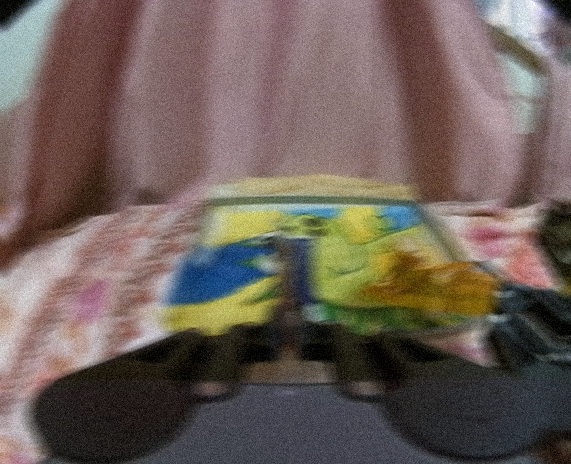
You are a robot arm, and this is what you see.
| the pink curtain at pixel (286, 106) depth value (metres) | 0.483 |
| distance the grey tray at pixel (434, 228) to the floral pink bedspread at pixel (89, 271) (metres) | 0.558 |
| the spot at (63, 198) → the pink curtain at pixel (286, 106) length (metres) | 0.528 |
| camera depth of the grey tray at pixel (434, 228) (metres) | 0.373 |
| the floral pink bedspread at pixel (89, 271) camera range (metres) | 0.338 |
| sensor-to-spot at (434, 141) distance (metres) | 0.477 |
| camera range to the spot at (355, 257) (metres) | 0.352 |
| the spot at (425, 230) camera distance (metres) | 0.391 |
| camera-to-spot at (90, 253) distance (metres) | 0.365 |
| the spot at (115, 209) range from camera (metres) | 0.561 |
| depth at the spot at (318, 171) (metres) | 0.582 |
